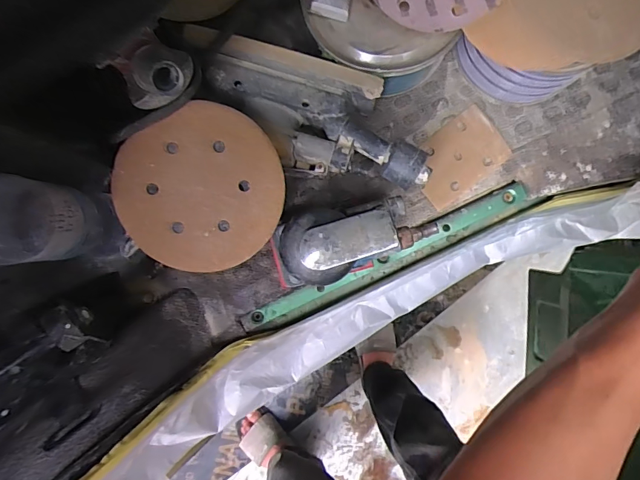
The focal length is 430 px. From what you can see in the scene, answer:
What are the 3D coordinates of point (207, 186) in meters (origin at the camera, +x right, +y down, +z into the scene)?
(-0.099, -0.047, 0.382)

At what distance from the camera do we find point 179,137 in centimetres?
37.7

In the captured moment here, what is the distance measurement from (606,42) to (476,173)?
15.5cm

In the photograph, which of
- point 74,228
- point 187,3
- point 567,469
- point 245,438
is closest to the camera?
point 567,469

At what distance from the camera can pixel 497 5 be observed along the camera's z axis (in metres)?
0.365

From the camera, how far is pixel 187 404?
1.345ft

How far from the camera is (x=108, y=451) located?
1.122 feet

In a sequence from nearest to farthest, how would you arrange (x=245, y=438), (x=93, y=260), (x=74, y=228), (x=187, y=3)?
(x=74, y=228) < (x=187, y=3) < (x=93, y=260) < (x=245, y=438)

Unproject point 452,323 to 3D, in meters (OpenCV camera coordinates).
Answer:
(0.360, 0.228, 1.179)

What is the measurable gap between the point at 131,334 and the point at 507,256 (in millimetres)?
410

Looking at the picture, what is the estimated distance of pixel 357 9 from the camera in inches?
15.90

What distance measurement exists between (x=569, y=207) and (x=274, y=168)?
0.324 meters

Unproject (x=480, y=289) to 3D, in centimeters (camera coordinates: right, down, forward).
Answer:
(43.8, 13.7, 118.6)

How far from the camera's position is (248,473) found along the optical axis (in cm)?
114.2

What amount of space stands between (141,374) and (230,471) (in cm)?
89.0

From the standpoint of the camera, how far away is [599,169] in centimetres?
45.9

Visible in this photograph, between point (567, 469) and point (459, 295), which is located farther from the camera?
point (459, 295)

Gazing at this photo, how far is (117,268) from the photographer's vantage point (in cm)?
46.6

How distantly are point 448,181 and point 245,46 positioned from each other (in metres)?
0.242

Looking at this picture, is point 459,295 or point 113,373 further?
point 459,295

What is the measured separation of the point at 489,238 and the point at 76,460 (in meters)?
0.433

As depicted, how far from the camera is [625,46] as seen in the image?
0.371 metres

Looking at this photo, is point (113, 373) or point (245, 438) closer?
point (113, 373)
